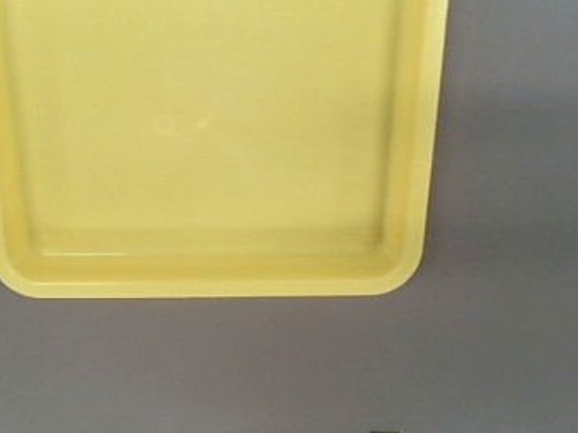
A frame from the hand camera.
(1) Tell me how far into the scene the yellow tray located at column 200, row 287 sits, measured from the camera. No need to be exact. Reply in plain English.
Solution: That's 50 centimeters.
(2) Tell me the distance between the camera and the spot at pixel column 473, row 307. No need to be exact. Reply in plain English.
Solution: I'd estimate 55 centimeters.
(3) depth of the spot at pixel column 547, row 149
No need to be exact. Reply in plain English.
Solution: I'd say 51 centimeters.
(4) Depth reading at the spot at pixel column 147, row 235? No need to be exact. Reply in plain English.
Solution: Close to 51 centimeters.
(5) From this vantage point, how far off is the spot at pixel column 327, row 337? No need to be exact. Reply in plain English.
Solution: The spot at pixel column 327, row 337 sits about 55 centimeters away.
